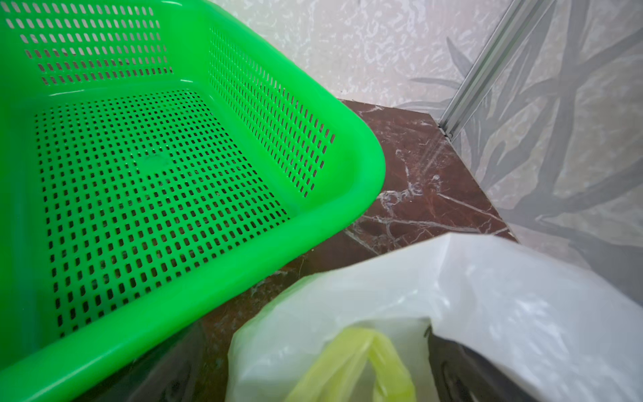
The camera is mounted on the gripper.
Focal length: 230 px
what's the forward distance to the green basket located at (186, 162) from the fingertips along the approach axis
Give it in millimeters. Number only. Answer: 167
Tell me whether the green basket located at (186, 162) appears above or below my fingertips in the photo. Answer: above
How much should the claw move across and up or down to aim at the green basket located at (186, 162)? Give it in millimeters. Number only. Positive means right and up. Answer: [-137, 16]
